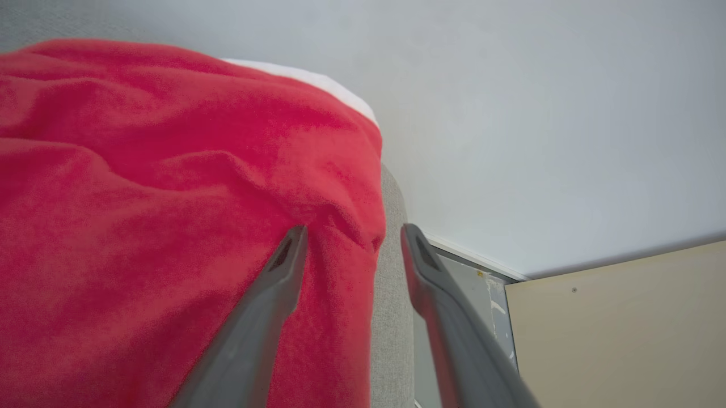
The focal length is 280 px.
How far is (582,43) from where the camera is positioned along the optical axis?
0.291m

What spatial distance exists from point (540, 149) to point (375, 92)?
0.263 meters

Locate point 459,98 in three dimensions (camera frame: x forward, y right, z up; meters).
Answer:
(0.360, 0.124, 0.165)

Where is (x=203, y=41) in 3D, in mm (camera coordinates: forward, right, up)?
(318, -188, 215)

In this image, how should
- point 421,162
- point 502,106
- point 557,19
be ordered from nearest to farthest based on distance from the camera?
point 557,19 → point 502,106 → point 421,162

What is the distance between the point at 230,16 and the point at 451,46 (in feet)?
0.805

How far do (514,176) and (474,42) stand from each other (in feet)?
0.797

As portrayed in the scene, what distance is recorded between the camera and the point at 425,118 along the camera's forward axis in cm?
38.9

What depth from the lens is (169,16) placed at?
0.968 ft

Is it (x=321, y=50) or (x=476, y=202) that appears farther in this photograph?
(x=476, y=202)

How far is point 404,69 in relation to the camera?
13.17 inches

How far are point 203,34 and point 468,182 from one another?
1.435 ft

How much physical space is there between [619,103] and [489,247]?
1.294 ft

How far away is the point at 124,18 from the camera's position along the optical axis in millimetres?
193

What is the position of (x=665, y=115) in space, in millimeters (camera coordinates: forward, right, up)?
(348, 403, 144)

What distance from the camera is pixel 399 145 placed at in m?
0.435

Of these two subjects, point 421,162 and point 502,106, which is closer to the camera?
point 502,106

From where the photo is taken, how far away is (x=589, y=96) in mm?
340

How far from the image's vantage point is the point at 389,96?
36.5 cm

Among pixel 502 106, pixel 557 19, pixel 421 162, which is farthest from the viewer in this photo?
pixel 421 162

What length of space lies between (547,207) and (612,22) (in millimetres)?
323

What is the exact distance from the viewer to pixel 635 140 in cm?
38.6

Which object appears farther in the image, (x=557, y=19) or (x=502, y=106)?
(x=502, y=106)
